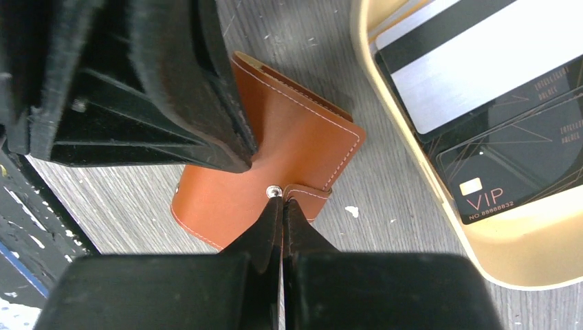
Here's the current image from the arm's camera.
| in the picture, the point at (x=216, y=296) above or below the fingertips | below |
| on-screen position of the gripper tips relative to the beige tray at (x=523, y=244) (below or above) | above |
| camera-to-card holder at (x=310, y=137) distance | 14.4 cm |
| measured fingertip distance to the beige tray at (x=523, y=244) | 15.0 cm |
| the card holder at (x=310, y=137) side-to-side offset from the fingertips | 1.4 cm to the right |
